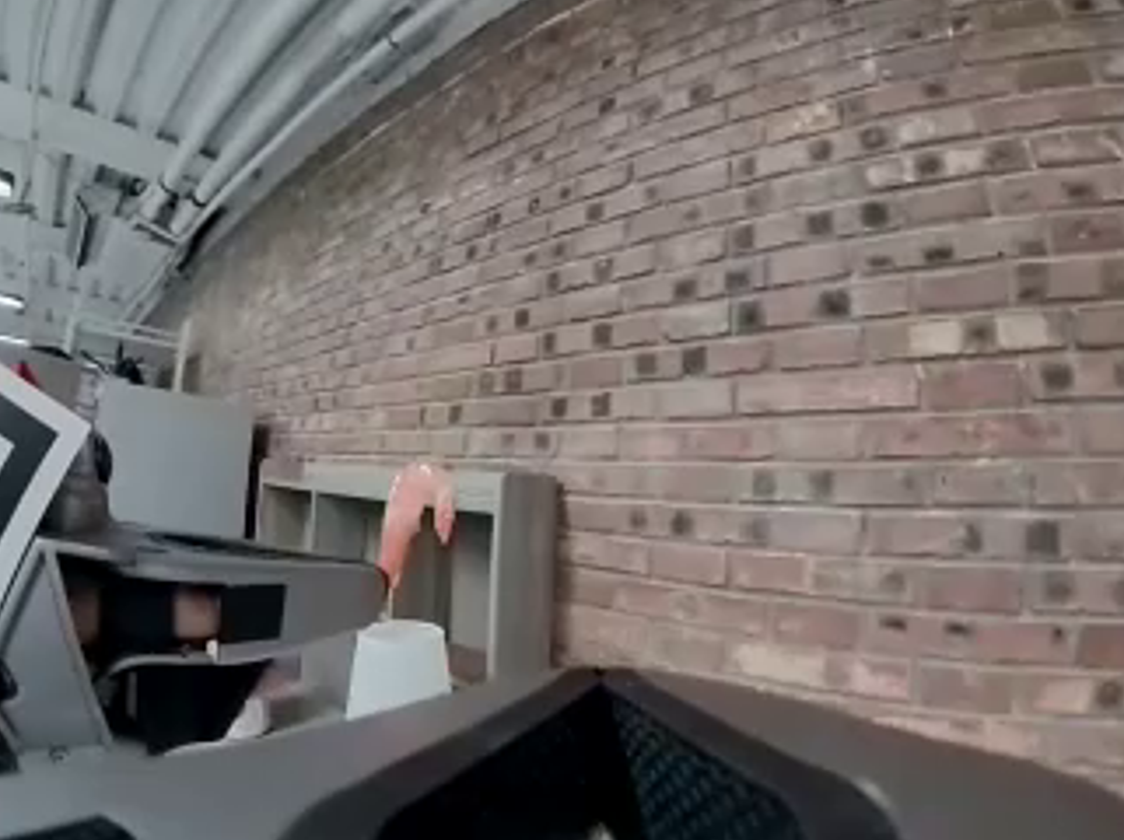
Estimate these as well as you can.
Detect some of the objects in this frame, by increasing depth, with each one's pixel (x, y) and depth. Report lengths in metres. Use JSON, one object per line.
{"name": "pink flamingo", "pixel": [425, 484], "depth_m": 0.220}
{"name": "grey shelf", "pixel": [488, 586], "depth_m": 0.907}

